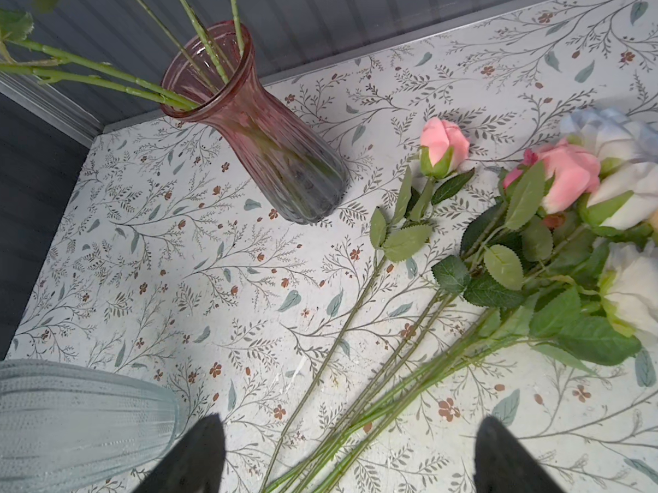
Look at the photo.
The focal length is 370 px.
> Determine how far the end effector tips are from the large white rose located at (649, 300). Measure in inches.
About 10.8 inches.
> Still short of the darker vase located at (296, 169) after the jaws advance 5 inches straight ahead?
Yes
> Determine the left-right offset of the darker vase located at (296, 169) from the fingertips. Measure in inches.
Maybe 2.0 inches left.
